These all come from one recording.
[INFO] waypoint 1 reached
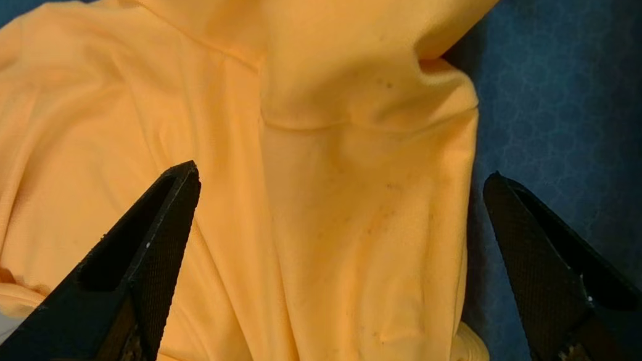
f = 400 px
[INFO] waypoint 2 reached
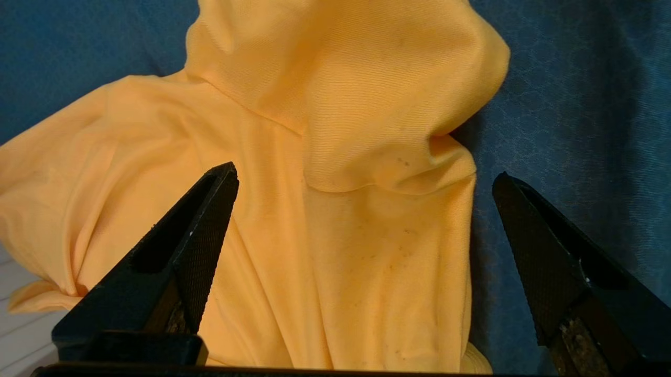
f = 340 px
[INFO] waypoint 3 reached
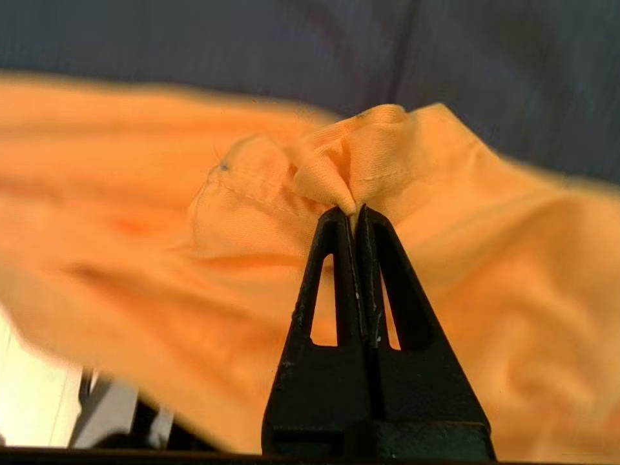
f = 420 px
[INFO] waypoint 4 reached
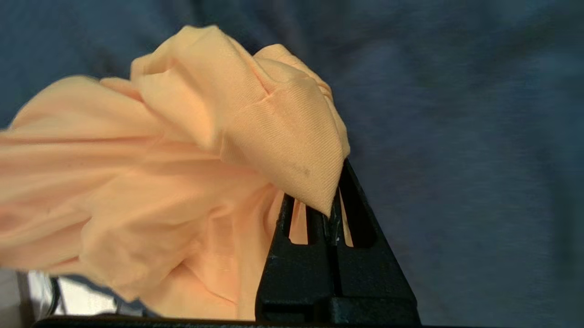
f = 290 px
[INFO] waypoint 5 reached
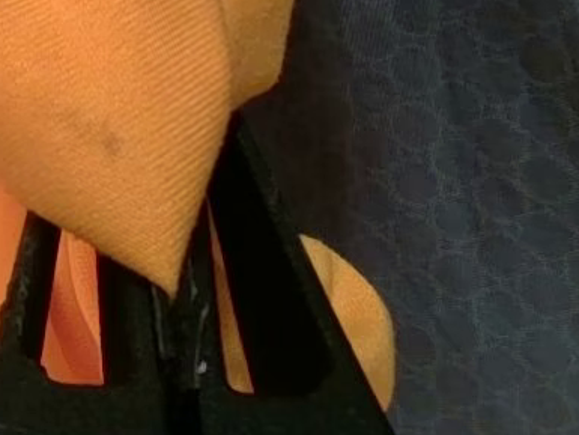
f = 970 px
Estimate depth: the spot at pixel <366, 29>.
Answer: 19.6 cm
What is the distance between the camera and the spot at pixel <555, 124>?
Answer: 19.5 cm
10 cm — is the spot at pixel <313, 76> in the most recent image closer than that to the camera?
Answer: nope
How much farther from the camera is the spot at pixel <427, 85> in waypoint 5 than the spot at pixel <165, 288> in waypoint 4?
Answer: 3.2 cm
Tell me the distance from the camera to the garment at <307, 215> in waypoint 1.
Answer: 14.8 cm
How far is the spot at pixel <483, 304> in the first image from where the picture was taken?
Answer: 15.0 cm
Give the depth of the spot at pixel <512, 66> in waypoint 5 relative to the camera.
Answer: 19.3 cm
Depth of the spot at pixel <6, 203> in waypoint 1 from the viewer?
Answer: 26.0 cm
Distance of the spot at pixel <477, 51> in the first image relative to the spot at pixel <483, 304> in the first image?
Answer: 9.1 cm
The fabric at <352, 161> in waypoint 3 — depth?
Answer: 13.3 cm
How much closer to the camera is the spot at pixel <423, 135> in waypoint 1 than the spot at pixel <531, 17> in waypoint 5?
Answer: 6.2 cm
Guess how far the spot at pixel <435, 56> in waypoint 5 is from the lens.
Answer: 19.6 cm
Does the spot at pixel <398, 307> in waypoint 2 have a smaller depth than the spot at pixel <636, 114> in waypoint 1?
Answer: nope
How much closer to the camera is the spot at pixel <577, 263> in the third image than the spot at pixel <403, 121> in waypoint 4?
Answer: 5.2 cm
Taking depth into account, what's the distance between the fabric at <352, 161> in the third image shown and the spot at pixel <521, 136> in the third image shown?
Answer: 7.0 cm
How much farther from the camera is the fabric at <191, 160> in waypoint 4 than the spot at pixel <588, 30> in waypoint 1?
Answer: 3.1 cm
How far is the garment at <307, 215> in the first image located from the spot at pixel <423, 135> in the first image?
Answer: 5.1 cm
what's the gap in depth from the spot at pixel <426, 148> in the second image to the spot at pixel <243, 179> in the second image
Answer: 7.0 cm
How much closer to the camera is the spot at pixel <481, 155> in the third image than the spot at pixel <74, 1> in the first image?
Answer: 3.6 cm
